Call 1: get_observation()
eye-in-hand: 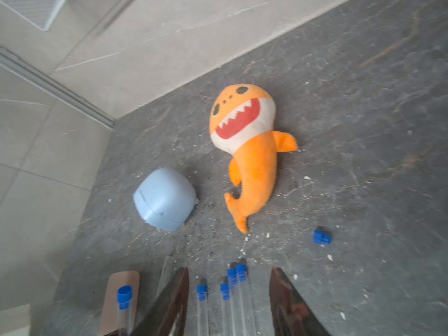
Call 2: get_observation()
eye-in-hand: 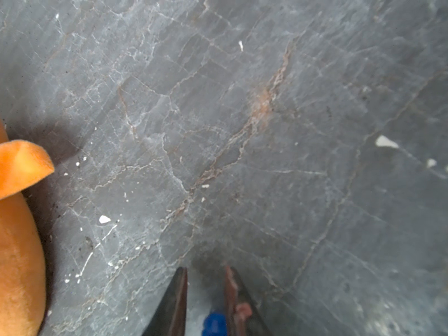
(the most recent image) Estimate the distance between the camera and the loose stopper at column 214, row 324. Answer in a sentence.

The camera sees the loose stopper at column 214, row 324 at a depth of 0.093 m.

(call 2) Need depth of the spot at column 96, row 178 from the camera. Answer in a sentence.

In camera coordinates, the spot at column 96, row 178 has a depth of 0.125 m.

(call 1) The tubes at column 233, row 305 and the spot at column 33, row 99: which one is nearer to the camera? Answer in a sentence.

Measured from the camera, the closer of the tubes at column 233, row 305 and the spot at column 33, row 99 is the tubes at column 233, row 305.

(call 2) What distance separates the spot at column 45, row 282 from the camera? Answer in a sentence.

The distance between the lens and the spot at column 45, row 282 is 0.119 m.

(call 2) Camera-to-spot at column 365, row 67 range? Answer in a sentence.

The spot at column 365, row 67 sits 0.095 m from the camera.

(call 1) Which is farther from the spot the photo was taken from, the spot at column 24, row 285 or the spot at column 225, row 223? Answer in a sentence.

Given the spot at column 24, row 285 and the spot at column 225, row 223, the farther one from the lens is the spot at column 24, row 285.

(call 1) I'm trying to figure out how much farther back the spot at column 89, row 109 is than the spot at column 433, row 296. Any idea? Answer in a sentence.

Compared with the spot at column 433, row 296, the spot at column 89, row 109 is farther from the lens by 0.581 m.

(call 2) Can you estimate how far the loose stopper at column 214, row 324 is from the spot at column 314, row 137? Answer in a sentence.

Measured in 3D, the distance from the spot at column 314, row 137 to the loose stopper at column 214, row 324 is 0.099 m.

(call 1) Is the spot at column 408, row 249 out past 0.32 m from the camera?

no

